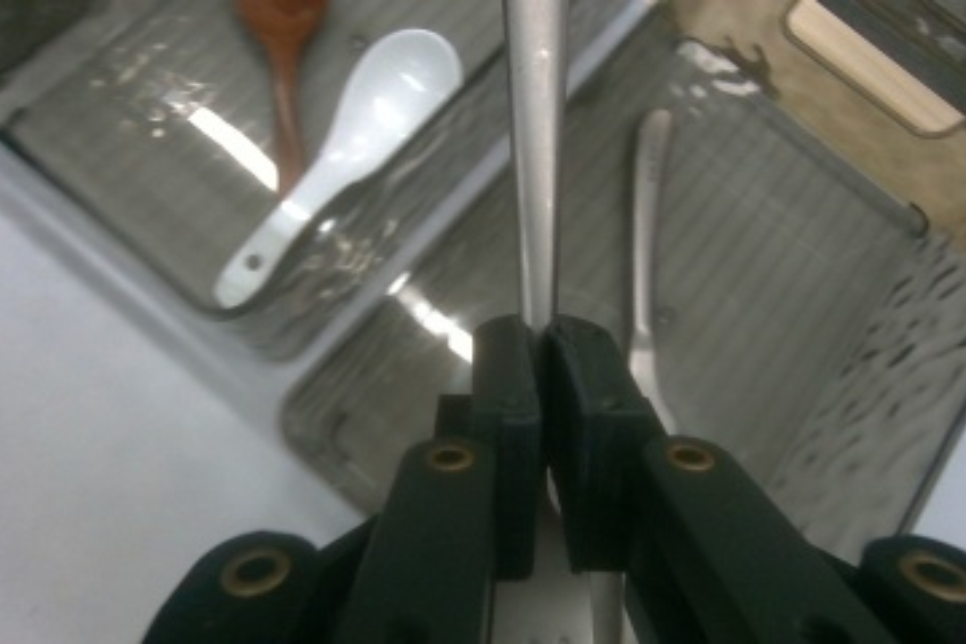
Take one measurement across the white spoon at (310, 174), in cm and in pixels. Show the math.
Actual size: about 12.4 cm
Endpoints: (226, 264), (440, 39)
Apparent size = sqrt((440 - 226)^2 + (264 - 39)^2) = 311 px
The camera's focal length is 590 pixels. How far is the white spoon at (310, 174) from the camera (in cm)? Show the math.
Depth = focal length * actual size / apparent size = 590 * 12.4 / 311 = 23.5 cm
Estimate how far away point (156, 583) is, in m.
0.200
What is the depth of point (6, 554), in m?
0.195
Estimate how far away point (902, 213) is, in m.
0.274
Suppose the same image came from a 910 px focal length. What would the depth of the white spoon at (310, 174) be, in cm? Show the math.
Depth = focal length * actual size / apparent size = 910 * 12.4 / 311 = 36.3 cm
